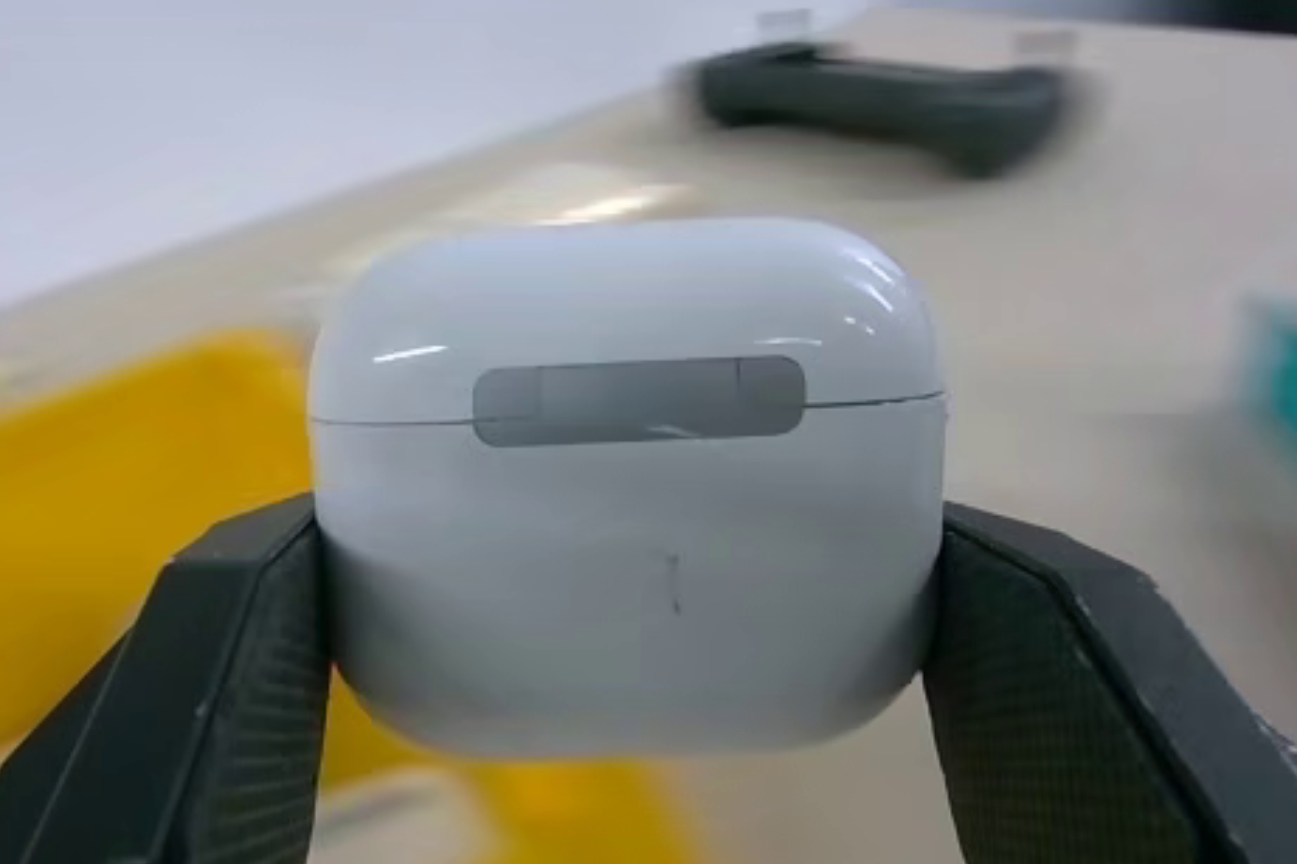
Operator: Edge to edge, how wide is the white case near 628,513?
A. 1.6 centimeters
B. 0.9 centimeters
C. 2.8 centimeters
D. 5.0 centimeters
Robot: D
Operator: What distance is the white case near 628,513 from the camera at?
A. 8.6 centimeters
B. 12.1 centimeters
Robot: A
